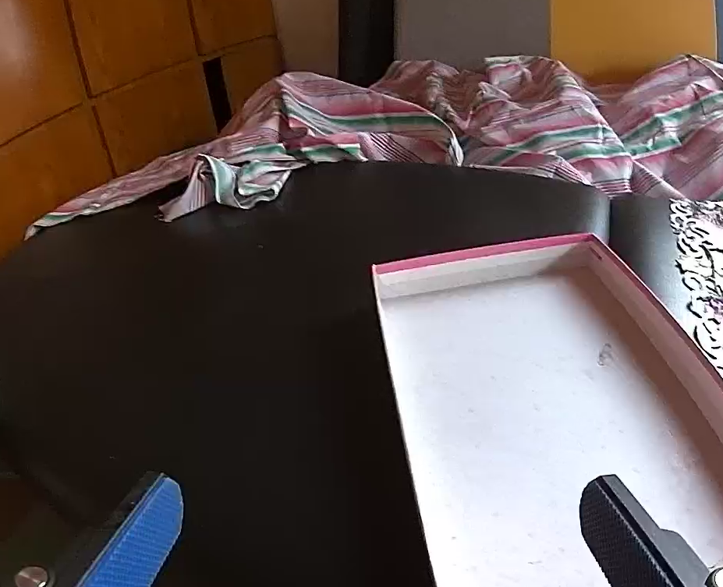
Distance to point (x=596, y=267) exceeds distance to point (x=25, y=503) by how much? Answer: 9.5 centimeters
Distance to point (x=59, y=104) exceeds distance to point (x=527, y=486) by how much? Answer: 57.2 centimeters
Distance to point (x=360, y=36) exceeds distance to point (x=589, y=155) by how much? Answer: 49.4 centimeters
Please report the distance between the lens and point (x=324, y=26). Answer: 135.9 centimeters
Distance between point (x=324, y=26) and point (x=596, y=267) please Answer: 134.0 centimeters
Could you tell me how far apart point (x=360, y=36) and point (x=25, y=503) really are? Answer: 122.6 centimeters
